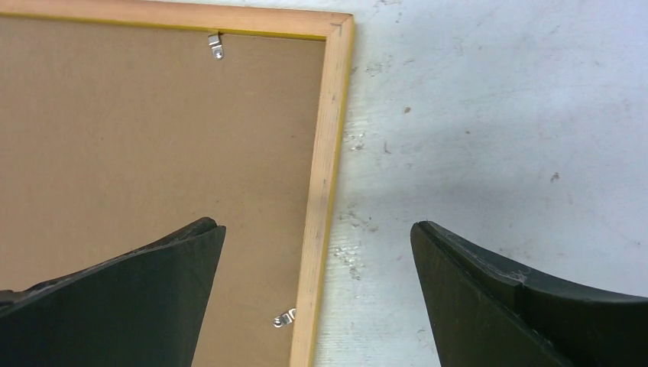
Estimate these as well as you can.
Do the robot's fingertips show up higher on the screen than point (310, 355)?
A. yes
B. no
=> A.
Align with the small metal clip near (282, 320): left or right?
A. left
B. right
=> A.
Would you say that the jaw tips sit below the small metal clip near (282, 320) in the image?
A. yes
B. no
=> B.
